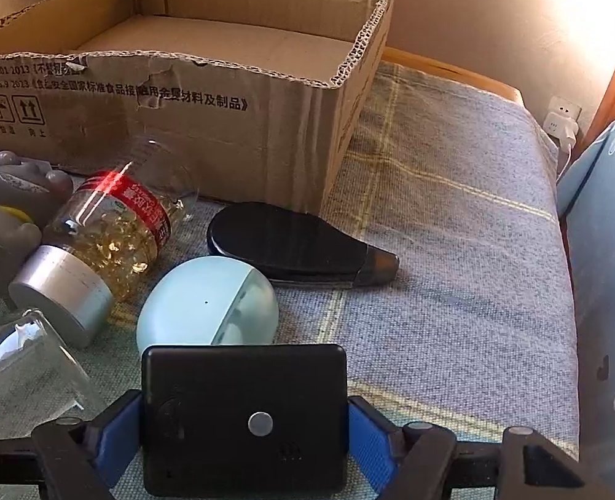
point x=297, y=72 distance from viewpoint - 319 mm.
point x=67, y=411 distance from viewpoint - 146 mm.
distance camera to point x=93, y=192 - 166 mm.
